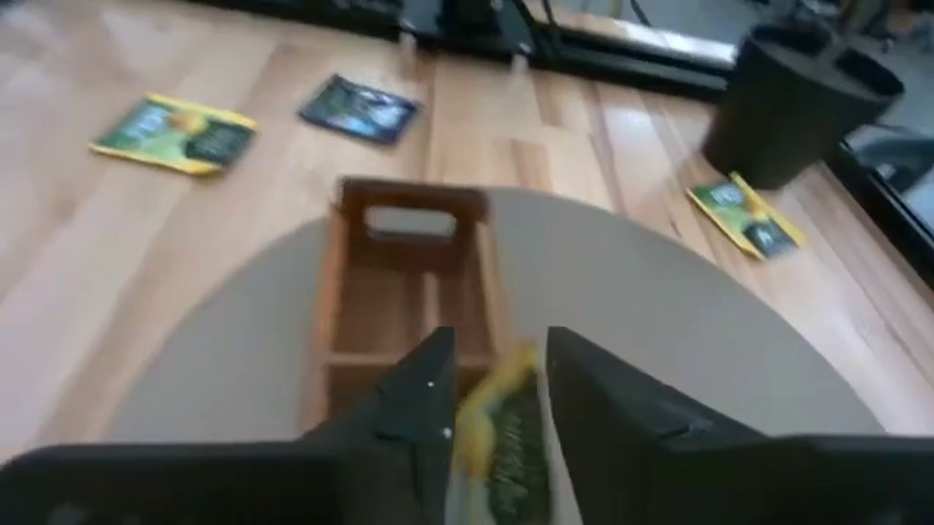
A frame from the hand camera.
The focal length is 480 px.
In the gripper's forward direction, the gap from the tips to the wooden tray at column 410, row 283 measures 0.137 m.
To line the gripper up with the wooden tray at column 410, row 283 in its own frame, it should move 0.039 m left and 0.042 m down.
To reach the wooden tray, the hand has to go left.
